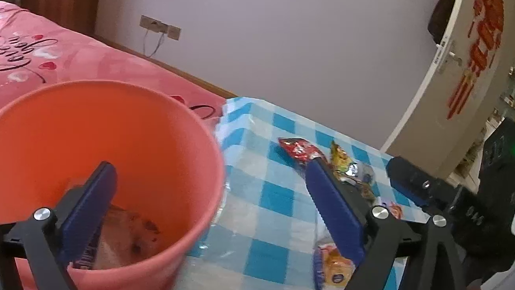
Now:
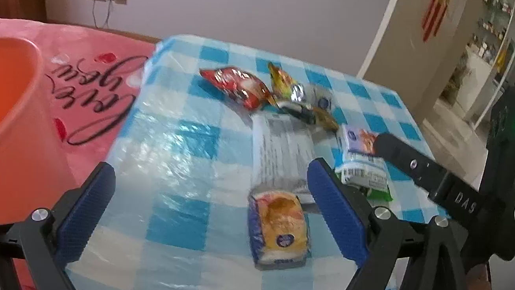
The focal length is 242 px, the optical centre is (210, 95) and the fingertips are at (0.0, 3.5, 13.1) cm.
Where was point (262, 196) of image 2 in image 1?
[325, 246]
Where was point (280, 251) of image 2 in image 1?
[333, 285]
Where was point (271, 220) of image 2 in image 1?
[329, 264]
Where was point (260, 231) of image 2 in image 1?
[322, 271]
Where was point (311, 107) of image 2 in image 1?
[361, 182]
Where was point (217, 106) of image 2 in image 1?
[290, 172]
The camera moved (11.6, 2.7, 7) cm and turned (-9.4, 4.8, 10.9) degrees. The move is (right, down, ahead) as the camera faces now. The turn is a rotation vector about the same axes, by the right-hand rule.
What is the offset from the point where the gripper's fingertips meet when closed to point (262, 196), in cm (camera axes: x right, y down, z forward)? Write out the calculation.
Same point in image 1: (325, 246)
Lens distortion: too large to triangulate
Depth: about 23.4 cm
Right of the camera: about 5.4 cm
Down from the camera: about 10.6 cm
Offset = (right, down, depth) - fingertips = (5.4, 10.6, 23.4) - (0.0, 3.5, 13.1) = (5.4, 7.1, 10.3) cm
Between the fingers? no
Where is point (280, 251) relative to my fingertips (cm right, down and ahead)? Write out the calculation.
Same point in image 1: (333, 285)
Lens distortion: too large to triangulate
Depth: about 19.2 cm
Right of the camera: about 6.7 cm
Down from the camera: about 15.0 cm
Offset = (right, down, depth) - fingertips = (6.7, 15.0, 19.2) - (0.0, 3.5, 13.1) = (6.7, 11.5, 6.1) cm
Between the fingers? no
